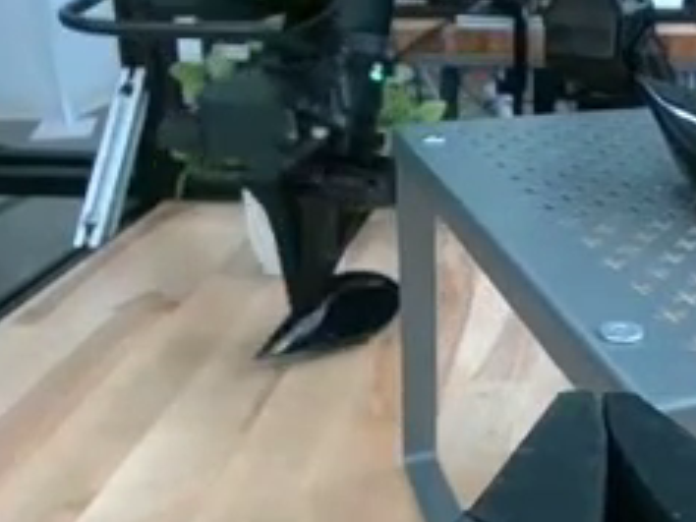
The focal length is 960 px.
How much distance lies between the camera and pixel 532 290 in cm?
22.1

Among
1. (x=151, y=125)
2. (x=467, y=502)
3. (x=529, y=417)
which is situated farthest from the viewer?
(x=151, y=125)

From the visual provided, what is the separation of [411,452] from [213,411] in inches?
4.37

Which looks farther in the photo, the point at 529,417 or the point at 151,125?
the point at 151,125

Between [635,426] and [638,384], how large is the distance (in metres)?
0.09

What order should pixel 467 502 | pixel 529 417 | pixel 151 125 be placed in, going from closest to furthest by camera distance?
pixel 467 502 < pixel 529 417 < pixel 151 125

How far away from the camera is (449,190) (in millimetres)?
291

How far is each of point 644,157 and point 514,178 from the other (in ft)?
0.17

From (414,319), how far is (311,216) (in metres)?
0.14

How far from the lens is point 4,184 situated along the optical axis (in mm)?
892

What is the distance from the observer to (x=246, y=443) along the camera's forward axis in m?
0.46

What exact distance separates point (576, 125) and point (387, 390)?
0.19 m

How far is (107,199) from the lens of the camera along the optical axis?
761 mm

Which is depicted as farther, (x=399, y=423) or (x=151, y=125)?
(x=151, y=125)

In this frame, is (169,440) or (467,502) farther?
(169,440)

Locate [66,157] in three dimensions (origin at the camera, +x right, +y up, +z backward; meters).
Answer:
(-0.237, 0.089, -0.896)

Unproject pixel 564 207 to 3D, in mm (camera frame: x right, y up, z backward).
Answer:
(63, 15, -270)

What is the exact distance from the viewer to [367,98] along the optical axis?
1.621 feet

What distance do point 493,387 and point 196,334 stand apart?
181mm

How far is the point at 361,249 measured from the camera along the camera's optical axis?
660 mm

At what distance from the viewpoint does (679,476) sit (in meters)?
0.08

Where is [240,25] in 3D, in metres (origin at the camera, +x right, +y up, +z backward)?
(-0.047, 0.109, -0.463)

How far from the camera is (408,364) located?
0.41 meters
